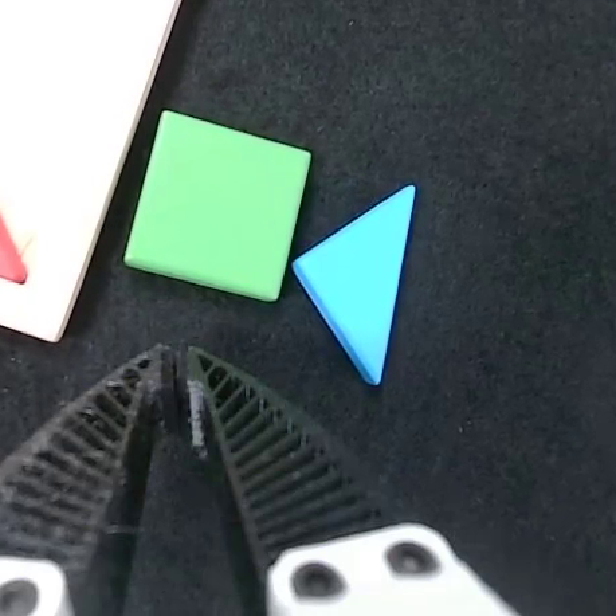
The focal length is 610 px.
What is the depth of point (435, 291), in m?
0.16
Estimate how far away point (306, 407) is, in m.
0.15
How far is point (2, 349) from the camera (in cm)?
14.4
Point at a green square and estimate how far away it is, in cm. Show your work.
Pixel: (218, 212)
Endpoints: (199, 283), (239, 131)
Span in pixels = √((239 − 199)² + (283 − 131)²) = 157 px
Real span ≈ 3.7 cm
Distance = focal length × real span / span in pixels = 610 × 3.7 / 157 = 14.4 cm
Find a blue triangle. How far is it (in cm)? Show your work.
Pixel: (348, 274)
Endpoints: (292, 267), (398, 286)
Span in pixels = √((398 − 292)² + (286 − 267)²) = 108 px
Real span ≈ 2.6 cm
Distance = focal length × real span / span in pixels = 610 × 2.6 / 108 = 14.7 cm
